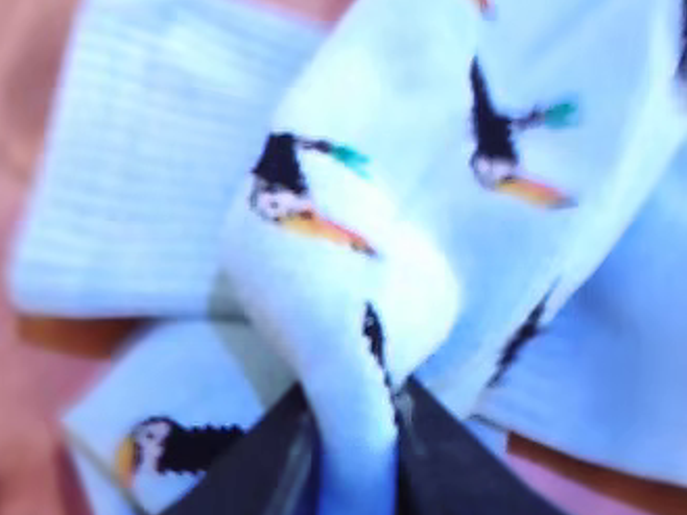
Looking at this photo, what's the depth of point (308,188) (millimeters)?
About 130 mm.
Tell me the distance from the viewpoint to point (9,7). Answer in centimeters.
I'd estimate 18.7 cm.
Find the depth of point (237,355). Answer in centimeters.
It's roughly 15.5 cm from the lens.
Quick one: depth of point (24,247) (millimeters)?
164 mm, roughly.
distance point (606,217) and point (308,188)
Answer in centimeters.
Close to 5.3 cm.
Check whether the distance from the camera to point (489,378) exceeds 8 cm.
Yes.
